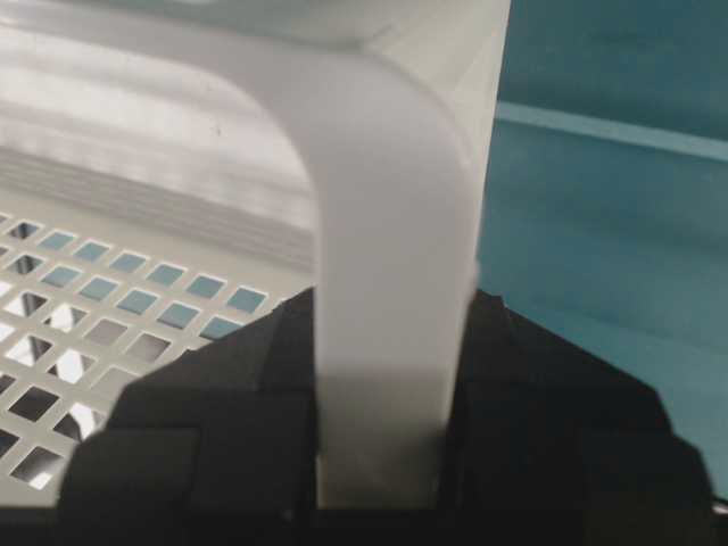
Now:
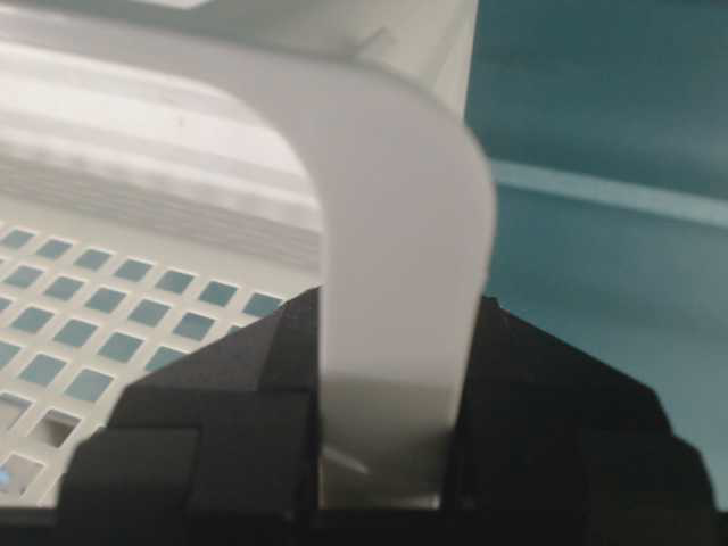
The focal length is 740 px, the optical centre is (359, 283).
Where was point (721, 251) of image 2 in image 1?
out of view
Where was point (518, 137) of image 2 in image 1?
[623, 100]
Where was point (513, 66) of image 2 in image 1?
[623, 45]
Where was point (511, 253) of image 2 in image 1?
[613, 195]
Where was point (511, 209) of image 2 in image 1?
[615, 159]
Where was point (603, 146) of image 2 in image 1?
[690, 107]
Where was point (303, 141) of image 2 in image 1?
moved
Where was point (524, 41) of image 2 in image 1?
[632, 26]
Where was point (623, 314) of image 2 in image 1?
[702, 247]
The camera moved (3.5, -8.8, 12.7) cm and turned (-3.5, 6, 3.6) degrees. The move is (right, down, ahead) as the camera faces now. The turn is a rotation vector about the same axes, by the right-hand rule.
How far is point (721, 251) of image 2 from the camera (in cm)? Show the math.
Match in image 1: out of view, so can't triangulate
Depth by eye: about 37.8 cm
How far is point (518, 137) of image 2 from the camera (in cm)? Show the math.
Match in image 1: (623, 100)
Lens distortion: small
Corrected for the turn = (623, 100) rotated by (3.5, -6, -3.6) degrees = (529, 44)
Shift in y = 44 - 137 = -93 px
Pixels from centre = 44 - 283 = -239 px
Depth = (focal length * move down - pixels from centre * move ahead) / shift = (740 * (-8.8) - (-239) * 12.7) / (-93) = (-6512 - (-3035.3)) / (-93) = -3476.7 / (-93) = 37.4 cm
